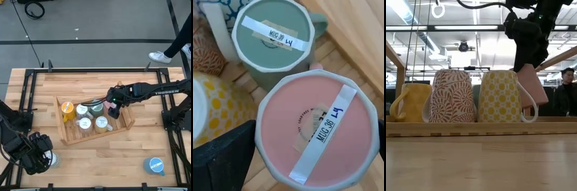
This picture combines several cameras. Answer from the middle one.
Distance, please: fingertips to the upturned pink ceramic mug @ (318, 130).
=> 0.7 centimetres
